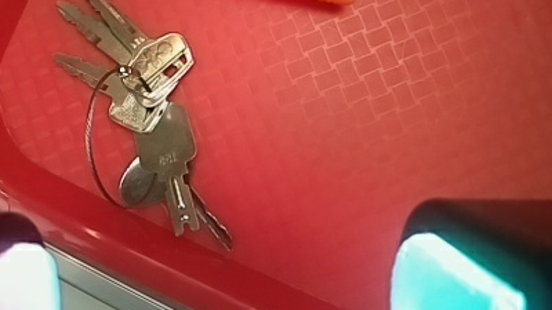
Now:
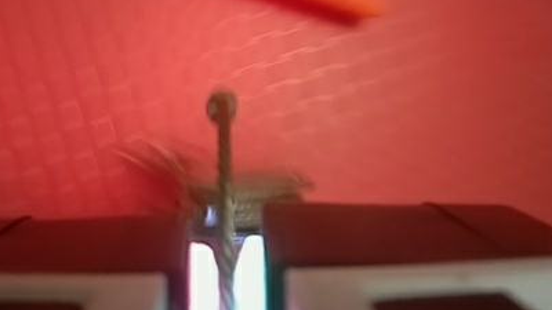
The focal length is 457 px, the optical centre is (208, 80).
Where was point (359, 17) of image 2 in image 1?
[340, 5]
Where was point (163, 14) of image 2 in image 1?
[178, 16]
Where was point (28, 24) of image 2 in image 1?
[77, 32]
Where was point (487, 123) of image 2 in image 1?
[461, 87]
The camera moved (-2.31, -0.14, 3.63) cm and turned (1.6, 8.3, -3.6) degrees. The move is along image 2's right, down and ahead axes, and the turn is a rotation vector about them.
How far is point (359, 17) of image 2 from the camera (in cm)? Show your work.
Match in image 1: (340, 5)
Lens distortion: small
Corrected for the turn = (340, 5) rotated by (-1.6, -8.3, 3.6) degrees = (274, 26)
Shift in x = 274 - 359 = -85 px
Pixels from centre = 274 - 208 = 66 px
Depth = (focal length · move right - pixels from centre · move ahead) / shift = (457 · (-2.31) - 66 · 3.63) / (-85) = (-1055.67 - 239.58) / (-85) = -1295.25 / (-85) = 15.2 cm
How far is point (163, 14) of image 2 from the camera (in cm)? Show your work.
Match in image 1: (178, 16)
Lens distortion: small
Corrected for the turn = (178, 16) rotated by (-1.6, -8.3, 3.6) degrees = (114, 24)
Shift in x = 114 - 163 = -49 px
Pixels from centre = 114 - 208 = -94 px
Depth = (focal length · move right - pixels from centre · move ahead) / shift = (457 · (-2.31) - (-94) · 3.63) / (-49) = (-1055.67 - (-341.22)) / (-49) = -714.45 / (-49) = 14.6 cm
